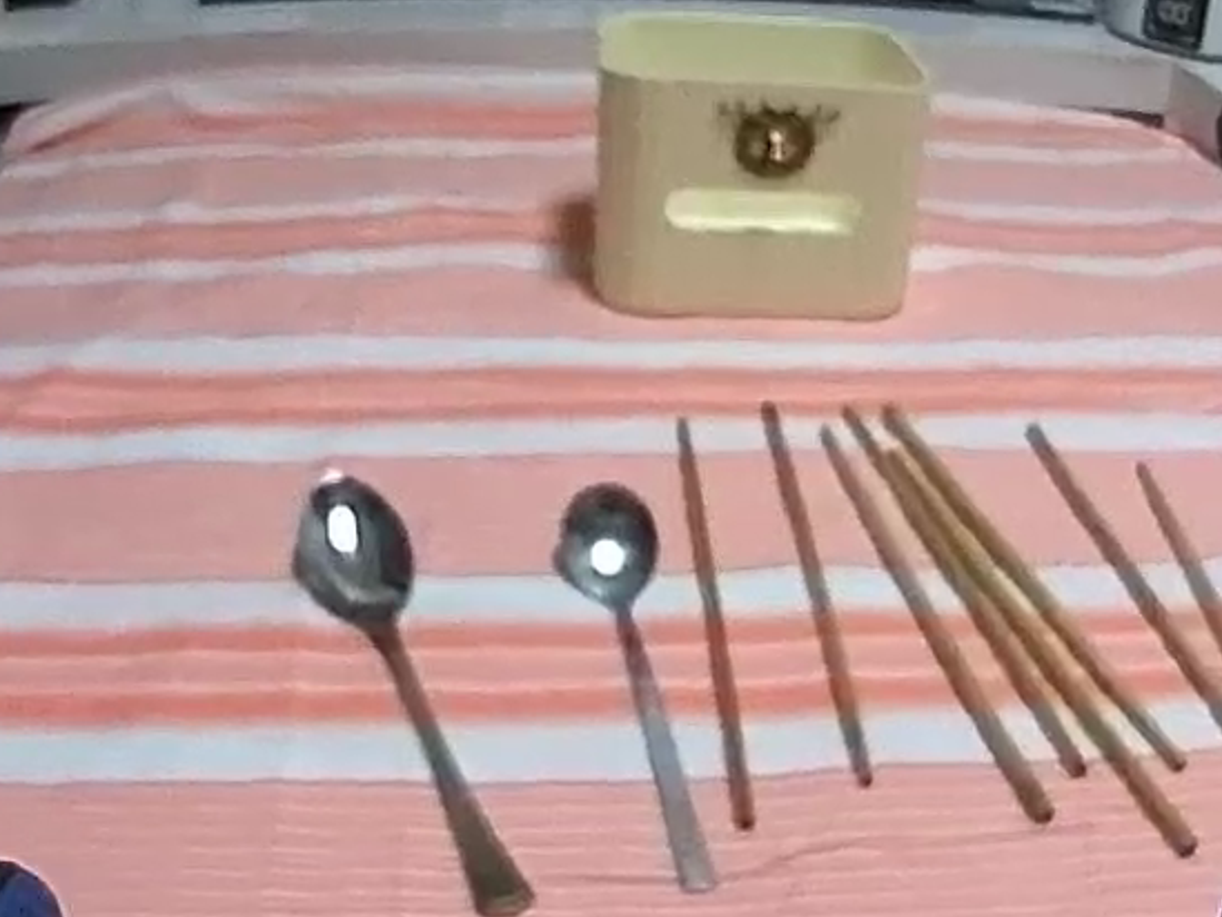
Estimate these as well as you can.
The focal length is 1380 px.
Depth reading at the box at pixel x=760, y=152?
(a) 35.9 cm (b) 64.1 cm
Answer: b
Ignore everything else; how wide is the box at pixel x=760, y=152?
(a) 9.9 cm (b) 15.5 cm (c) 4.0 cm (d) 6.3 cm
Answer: b
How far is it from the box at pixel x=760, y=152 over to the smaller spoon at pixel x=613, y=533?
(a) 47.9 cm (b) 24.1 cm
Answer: b
